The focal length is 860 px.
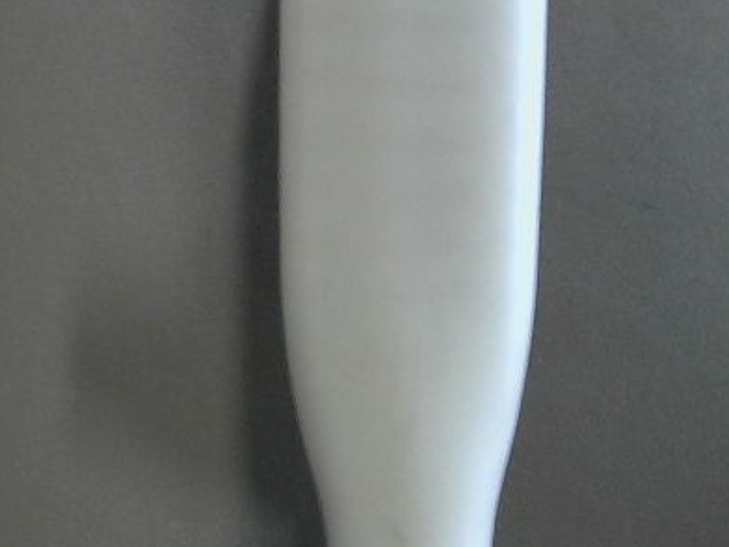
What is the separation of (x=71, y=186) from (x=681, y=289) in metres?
0.15

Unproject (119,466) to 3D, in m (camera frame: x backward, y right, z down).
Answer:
(-0.206, -0.059, 0.046)

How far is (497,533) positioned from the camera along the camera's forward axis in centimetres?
21.2

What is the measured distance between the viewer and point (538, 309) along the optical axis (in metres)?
0.21

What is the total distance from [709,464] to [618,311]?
4.3 cm

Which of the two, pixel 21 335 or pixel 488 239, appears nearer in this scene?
pixel 488 239

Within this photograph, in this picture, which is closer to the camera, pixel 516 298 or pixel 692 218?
pixel 516 298

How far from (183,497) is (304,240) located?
0.294ft

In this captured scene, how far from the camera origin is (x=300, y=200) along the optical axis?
150 mm

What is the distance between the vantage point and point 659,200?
0.698 feet

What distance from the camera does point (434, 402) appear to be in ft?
0.47

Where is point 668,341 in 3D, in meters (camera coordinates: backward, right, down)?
(-0.214, 0.074, 0.016)

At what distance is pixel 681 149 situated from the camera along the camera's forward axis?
0.698ft

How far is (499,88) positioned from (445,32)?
14mm

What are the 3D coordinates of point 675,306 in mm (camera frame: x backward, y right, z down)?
(-214, 76, 8)

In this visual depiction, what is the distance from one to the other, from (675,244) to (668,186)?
1.4 cm

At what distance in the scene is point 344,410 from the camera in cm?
14.5

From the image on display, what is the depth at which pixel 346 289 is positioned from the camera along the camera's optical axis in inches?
5.73

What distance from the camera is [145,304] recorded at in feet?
0.67

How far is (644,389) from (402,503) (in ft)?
0.31

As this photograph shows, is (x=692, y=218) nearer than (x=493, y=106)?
No
